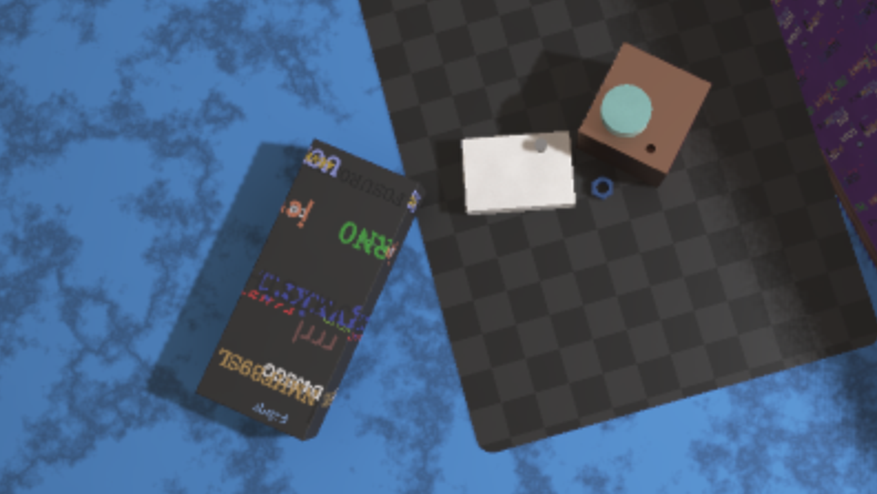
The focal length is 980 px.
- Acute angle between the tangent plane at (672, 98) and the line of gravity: 90 deg
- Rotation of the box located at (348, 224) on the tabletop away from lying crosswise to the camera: 66 deg
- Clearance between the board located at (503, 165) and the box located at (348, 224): 2.6 centimetres
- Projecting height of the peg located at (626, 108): 1.2 centimetres
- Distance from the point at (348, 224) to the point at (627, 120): 18.2 centimetres
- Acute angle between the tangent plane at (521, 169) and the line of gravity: 90 deg
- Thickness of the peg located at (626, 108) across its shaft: 3.0 centimetres
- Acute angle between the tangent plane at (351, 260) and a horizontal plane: 0 deg
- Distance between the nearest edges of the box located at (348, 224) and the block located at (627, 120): 10.2 centimetres
